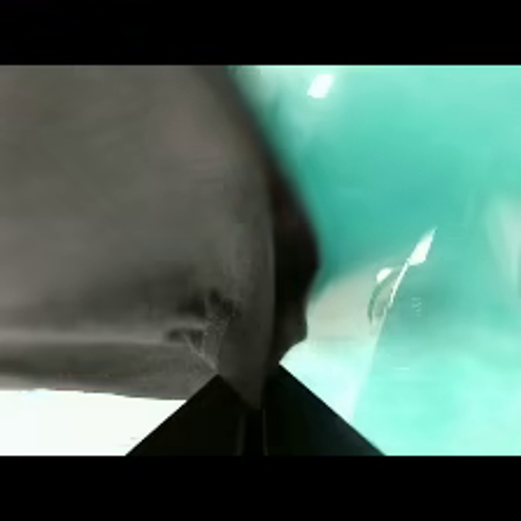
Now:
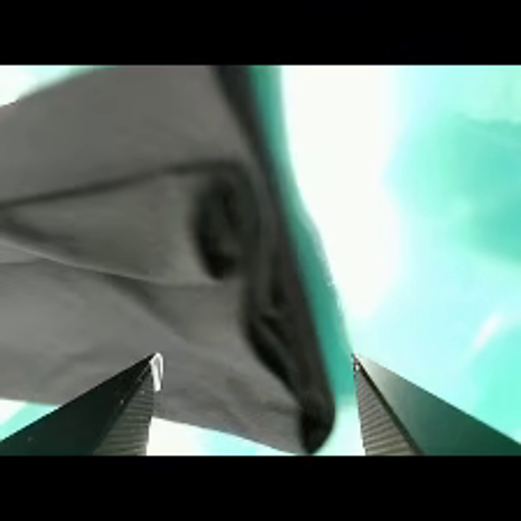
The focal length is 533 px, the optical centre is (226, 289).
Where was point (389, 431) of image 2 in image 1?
on the gripper
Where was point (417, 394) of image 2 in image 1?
on the gripper
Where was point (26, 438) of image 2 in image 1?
on the gripper
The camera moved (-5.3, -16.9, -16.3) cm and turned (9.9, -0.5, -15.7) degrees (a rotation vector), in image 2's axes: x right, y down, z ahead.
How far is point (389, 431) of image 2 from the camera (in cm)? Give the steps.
In image 1: it moves with the camera, so can't triangulate
Depth by eye ≈ 14.2 cm
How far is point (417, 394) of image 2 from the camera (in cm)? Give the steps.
In image 1: it moves with the camera, so can't triangulate
Depth by eye ≈ 13.8 cm
